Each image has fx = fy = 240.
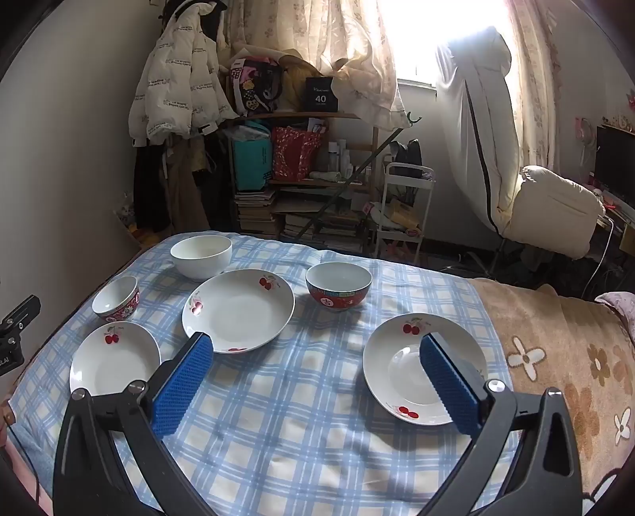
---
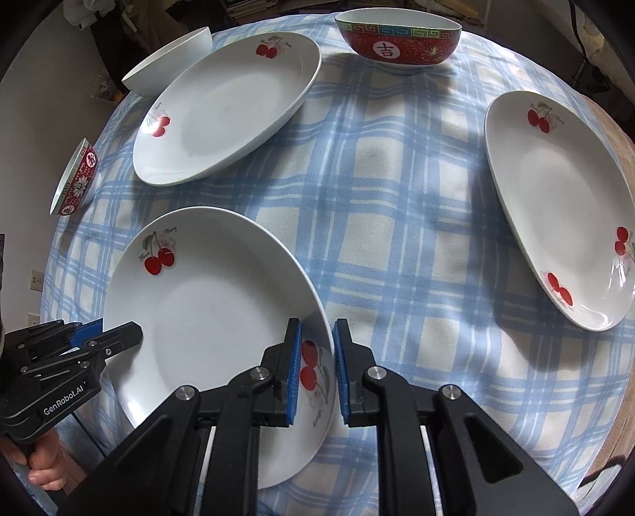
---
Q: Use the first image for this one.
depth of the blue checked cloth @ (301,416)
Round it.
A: Looking through the camera, the blue checked cloth @ (301,416) is about 25 centimeters away.
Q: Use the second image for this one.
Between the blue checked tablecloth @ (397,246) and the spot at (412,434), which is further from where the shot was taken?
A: Comparing the blue checked tablecloth @ (397,246) and the spot at (412,434), the more distant object is the blue checked tablecloth @ (397,246).
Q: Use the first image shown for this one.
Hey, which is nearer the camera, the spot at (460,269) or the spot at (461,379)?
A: Comparing the spot at (460,269) with the spot at (461,379), the nearer to the camera is the spot at (461,379).
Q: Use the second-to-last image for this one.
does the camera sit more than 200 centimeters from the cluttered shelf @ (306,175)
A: No
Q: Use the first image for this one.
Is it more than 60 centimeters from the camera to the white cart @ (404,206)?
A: Yes
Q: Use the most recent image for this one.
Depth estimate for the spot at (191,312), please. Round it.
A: The spot at (191,312) has a depth from the camera of 15 centimeters.
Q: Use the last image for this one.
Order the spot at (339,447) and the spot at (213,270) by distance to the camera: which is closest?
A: Looking at the spot at (339,447) and the spot at (213,270), the camera sits closer to the spot at (339,447).
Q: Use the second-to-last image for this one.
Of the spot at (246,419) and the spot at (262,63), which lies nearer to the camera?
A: Checking the spot at (246,419) against the spot at (262,63), the one with less depth is the spot at (246,419).
